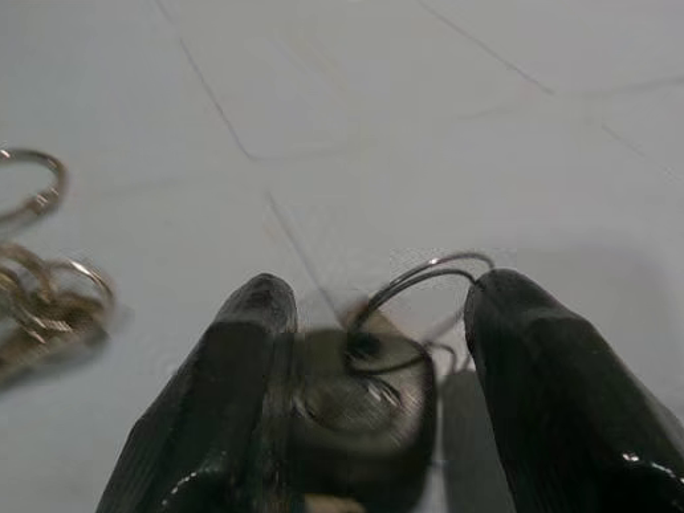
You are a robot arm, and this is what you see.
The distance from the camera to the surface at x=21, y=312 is 0.125 m.
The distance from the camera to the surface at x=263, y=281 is 0.093 m.
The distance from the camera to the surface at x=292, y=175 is 0.166 m.
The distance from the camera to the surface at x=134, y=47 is 0.229 m.
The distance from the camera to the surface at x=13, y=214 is 0.153 m.
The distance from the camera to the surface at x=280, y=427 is 0.080 m.
